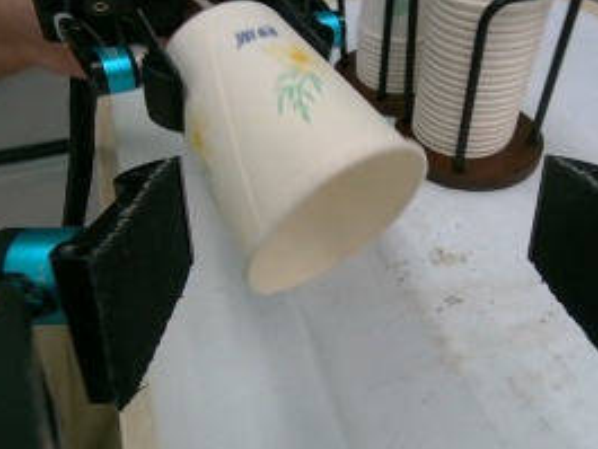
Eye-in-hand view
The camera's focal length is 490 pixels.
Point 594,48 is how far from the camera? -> about 457 mm
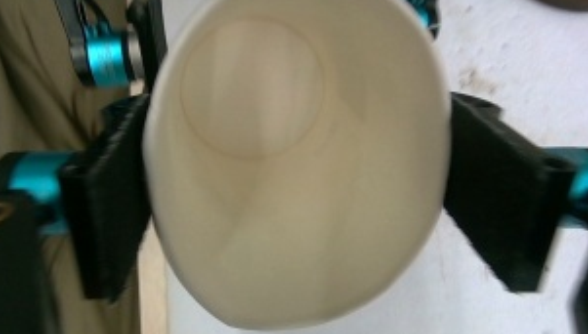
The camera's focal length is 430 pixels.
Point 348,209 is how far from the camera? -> about 108 mm
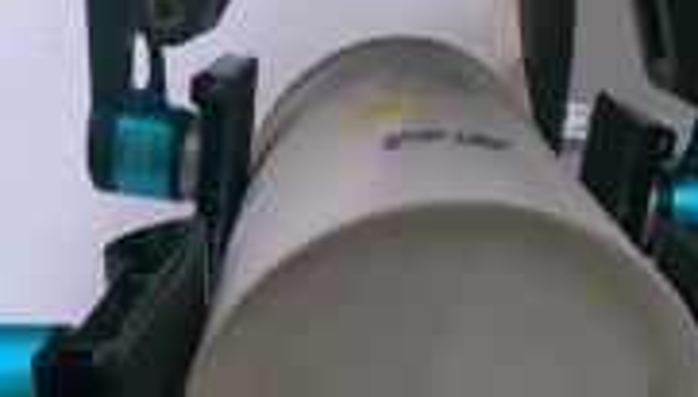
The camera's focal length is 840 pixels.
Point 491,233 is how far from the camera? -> about 76 mm
